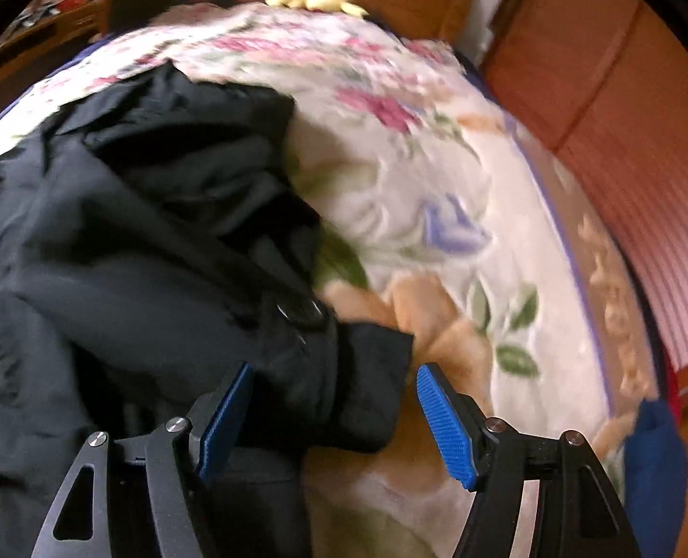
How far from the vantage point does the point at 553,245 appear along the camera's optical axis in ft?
1.032

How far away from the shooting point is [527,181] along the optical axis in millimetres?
376

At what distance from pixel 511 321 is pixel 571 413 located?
11.7 centimetres

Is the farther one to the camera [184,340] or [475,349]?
[475,349]

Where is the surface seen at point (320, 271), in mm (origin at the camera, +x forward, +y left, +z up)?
(234, 18, 6)

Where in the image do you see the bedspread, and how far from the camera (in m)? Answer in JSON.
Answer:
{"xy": [433, 205], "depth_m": 0.332}

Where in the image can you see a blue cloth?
[652, 467]

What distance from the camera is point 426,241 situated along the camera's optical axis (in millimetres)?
293

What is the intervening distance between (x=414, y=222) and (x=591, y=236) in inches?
12.26

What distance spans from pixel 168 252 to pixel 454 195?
1.082 ft

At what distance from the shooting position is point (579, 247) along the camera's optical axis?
1.053ft

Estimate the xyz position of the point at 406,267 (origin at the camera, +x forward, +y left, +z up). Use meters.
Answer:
(0.265, -0.056, 0.010)

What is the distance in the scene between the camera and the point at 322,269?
236 mm

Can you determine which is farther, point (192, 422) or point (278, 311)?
point (278, 311)

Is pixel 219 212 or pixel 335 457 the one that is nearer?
pixel 335 457

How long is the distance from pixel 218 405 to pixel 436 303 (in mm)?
211

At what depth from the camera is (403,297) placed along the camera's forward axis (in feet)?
0.805

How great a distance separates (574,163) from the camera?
0.549 m

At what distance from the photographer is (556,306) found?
10.72 inches
